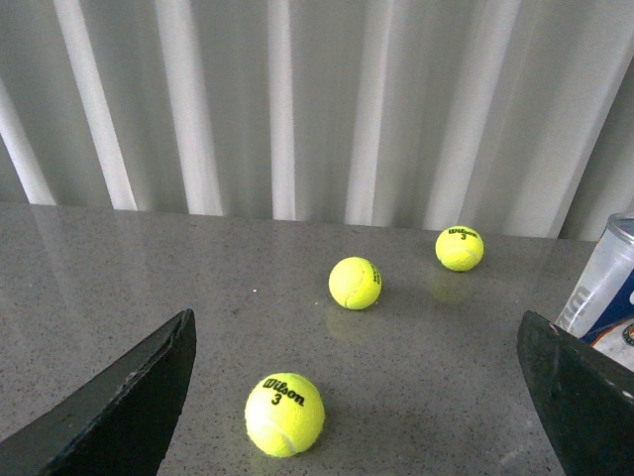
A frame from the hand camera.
Q1. Measure the ball seen at (x=284, y=415) to the can seen at (x=606, y=293), straight line.
[1] 148 millimeters
[2] 280 millimeters
A1. [2]

Q2. Of the can seen at (x=606, y=293) and the spot at (x=16, y=172), which has the smaller depth?
[1] the spot at (x=16, y=172)
[2] the can seen at (x=606, y=293)
A2. [2]

Q3. Estimate the camera's range to the ball seen at (x=284, y=415).
[1] 157 millimeters
[2] 314 millimeters
[3] 222 millimeters
A3. [2]

Q4. Report the depth value at the spot at (x=34, y=441).
[1] 115 millimeters
[2] 224 millimeters
[3] 59 millimeters
[4] 436 millimeters
A4. [3]

Q5. Depth-wise, the spot at (x=171, y=280) or the spot at (x=255, y=228): which comes first?
[1] the spot at (x=255, y=228)
[2] the spot at (x=171, y=280)
A5. [2]

